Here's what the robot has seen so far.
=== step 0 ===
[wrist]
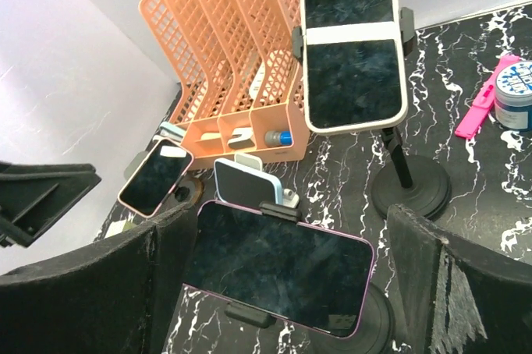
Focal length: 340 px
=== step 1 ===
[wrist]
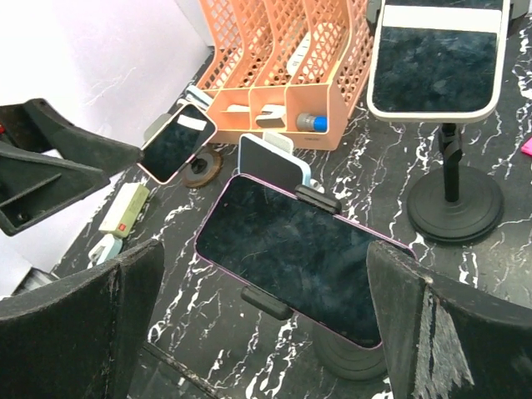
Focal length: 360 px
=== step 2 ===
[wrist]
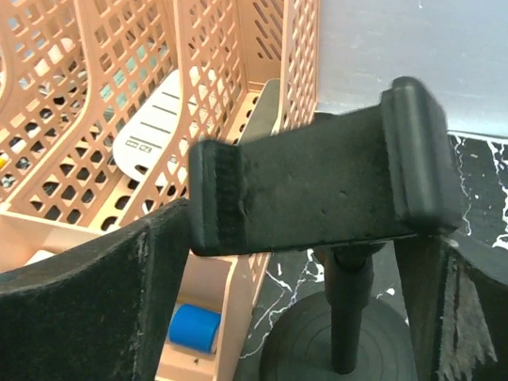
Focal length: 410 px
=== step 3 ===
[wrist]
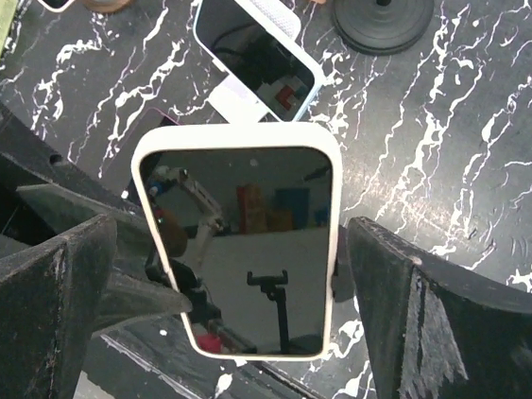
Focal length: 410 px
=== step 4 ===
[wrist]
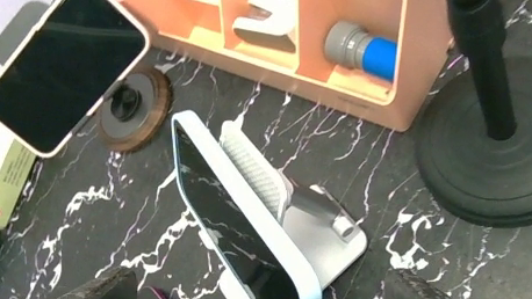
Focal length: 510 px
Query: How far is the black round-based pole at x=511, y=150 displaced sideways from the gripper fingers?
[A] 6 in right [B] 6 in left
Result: [A] 6 in right
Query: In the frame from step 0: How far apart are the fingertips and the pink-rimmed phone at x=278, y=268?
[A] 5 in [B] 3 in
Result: [A] 5 in
